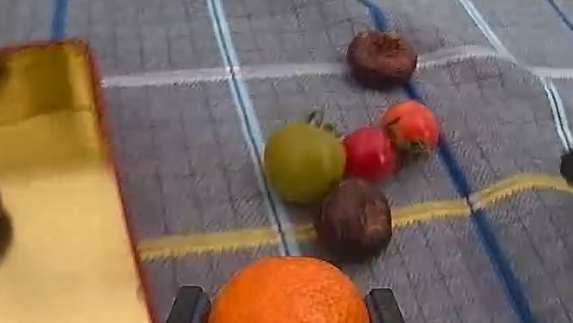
The gold-lined red tin at pixel (73,97), compared to the green tomato at pixel (303,162), appears on the left side in the image.
Since the gold-lined red tin at pixel (73,97) won't move, the dark fruit at pixel (353,218) must go to the left in the image to meet it.
Toward the dark fruit at pixel (353,218), the gold-lined red tin at pixel (73,97) must move in the image in this vertical direction: down.
For the dark fruit at pixel (353,218) versus the green tomato at pixel (303,162) in the camera frame, the vertical direction is down.
